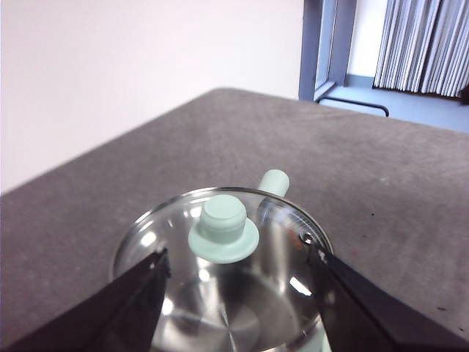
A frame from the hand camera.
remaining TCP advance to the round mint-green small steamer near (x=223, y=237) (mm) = 85
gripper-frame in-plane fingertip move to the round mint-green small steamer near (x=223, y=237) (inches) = left by 0.5 and down by 1.7
